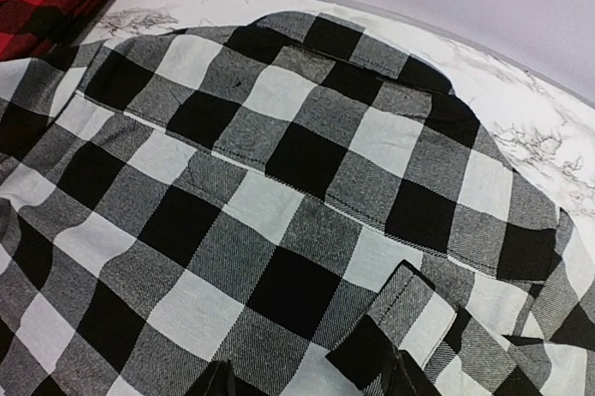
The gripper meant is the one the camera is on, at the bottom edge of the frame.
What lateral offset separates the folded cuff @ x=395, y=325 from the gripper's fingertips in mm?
51 mm right

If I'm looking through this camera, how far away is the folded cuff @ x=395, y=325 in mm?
Approx. 169 mm

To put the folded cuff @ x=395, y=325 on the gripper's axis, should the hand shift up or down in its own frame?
Down

